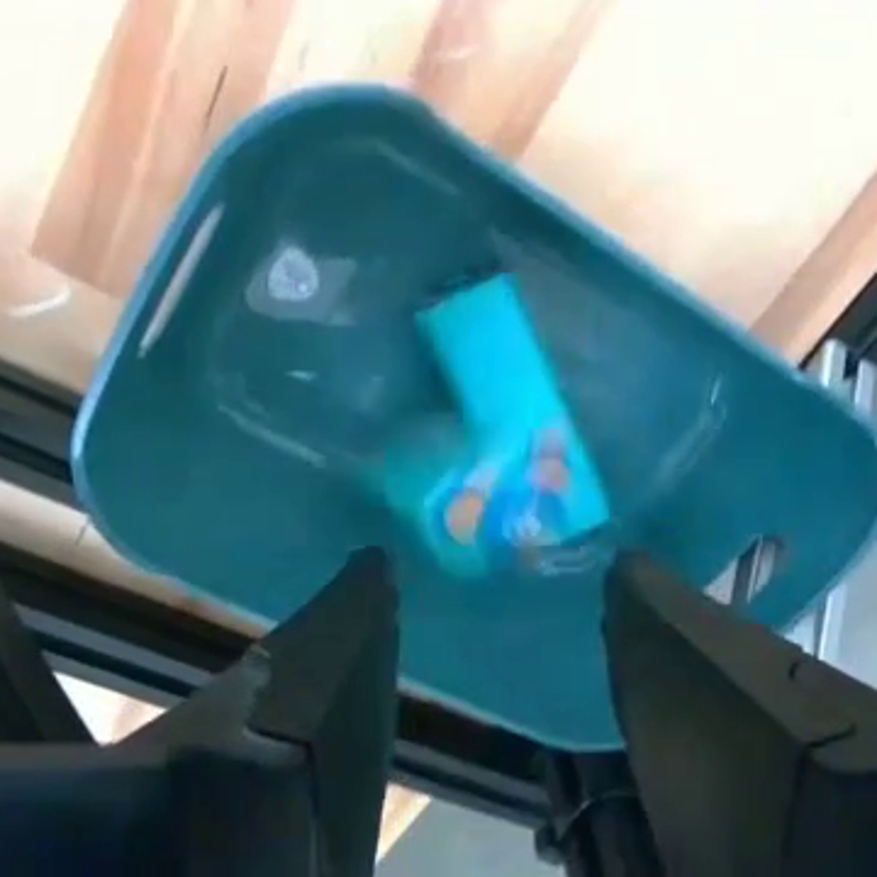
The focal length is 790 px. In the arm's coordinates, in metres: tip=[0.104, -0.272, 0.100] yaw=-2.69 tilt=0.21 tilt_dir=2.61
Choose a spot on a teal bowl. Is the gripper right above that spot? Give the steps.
Teal bowl: at (254, 317)
Going straight down, the gripper lands at: (431, 339)
Offset right in the picture ≈ -0.042 m
Offset up in the picture ≈ 0.003 m
Picture right, in the arm's axes = (cos(yaw), sin(yaw)) = (cos(-2.69), sin(-2.69)) = (-0.900, -0.436)
Picture up, in the arm's axes = (-sin(yaw), cos(yaw)) = (0.436, -0.900)
Move = offset right * picture right + offset up * picture up = -0.042 * (-0.900, -0.436) + 0.003 * (0.436, -0.900) = (0.039, 0.016) m
Target = tip + move = (0.104, -0.272) + (0.039, 0.016) = (0.143, -0.256) m
Distance to move = sqrt(0.039^2 + 0.016^2) = 0.042 m
Lined up (within 0.02 m)? 0.042 >= 0.02, so no
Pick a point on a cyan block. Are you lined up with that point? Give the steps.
Cyan block: at (495, 400)
Going straight down, the gripper lands at: (431, 339)
Offset right in the picture ≈ 0.015 m
Offset up in the picture ≈ -0.013 m
Picture right, in the arm's axes = (cos(yaw), sin(yaw)) = (cos(-2.69), sin(-2.69)) = (-0.900, -0.436)
Picture up, in the arm's axes = (-sin(yaw), cos(yaw)) = (0.436, -0.900)
Move = offset right * picture right + offset up * picture up = 0.015 * (-0.900, -0.436) + (-0.013) * (0.436, -0.900) = (-0.019, 0.005) m
Target = tip + move = (0.104, -0.272) + (-0.019, 0.005) = (0.085, -0.267) m
Distance to move = sqrt((-0.019)^2 + 0.005^2) = 0.01965 m
Lined up (within 0.02 m)? 0.01965 < 0.02, so yes
